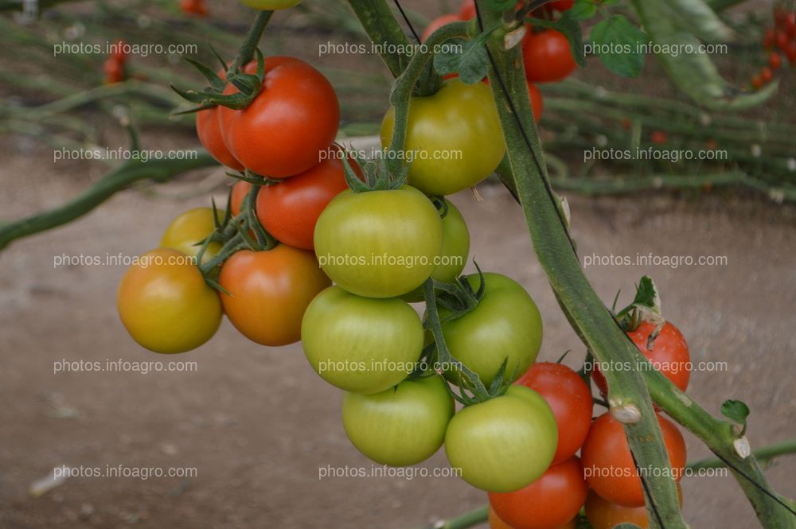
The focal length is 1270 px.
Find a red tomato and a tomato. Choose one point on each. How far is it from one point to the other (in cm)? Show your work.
Red tomato: at (282, 120), depth: about 75.3 cm
Tomato: at (380, 240), depth: about 67.2 cm
Difference across the image: about 9.4 cm
Depth difference = 75.3 - 67.2 = 8.1 cm
Distance = sqrt(difference across the image^2 + depth difference^2) = sqrt(9.4^2 + 8.1^2) = 12.4 cm
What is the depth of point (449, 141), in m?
0.720
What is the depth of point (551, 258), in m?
0.695
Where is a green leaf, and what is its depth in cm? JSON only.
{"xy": [619, 45], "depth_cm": 65.7}
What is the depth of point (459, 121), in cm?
72.3
